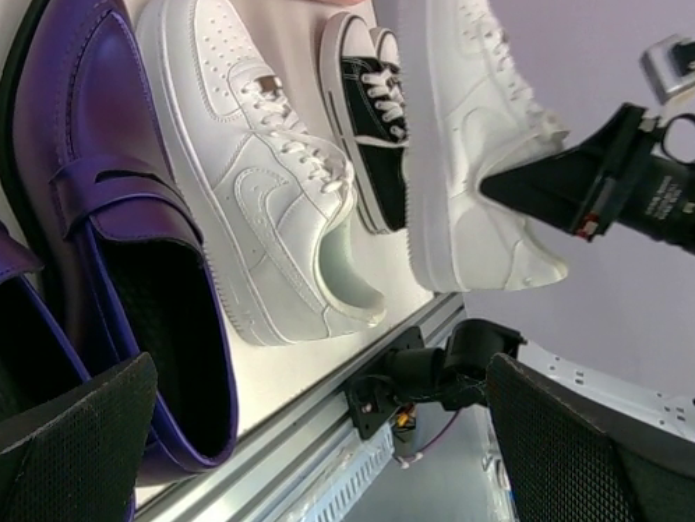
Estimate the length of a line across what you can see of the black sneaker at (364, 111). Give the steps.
Actual span ≈ 24.5 cm
Edge pixels: (351, 14), (381, 231)
Apparent span = √((381 − 351)² + (231 − 14)²) = 219 px
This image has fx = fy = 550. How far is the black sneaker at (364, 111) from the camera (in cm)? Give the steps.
Depth = focal length × actual span ÷ apparent span = 550 × 24.5 ÷ 219 = 61.5 cm
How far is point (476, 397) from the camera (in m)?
0.577
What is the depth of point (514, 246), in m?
0.443
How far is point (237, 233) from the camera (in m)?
0.403
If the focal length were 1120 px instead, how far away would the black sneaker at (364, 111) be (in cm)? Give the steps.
Depth = focal length × actual span ÷ apparent span = 1120 × 24.5 ÷ 219 = 125.3 cm
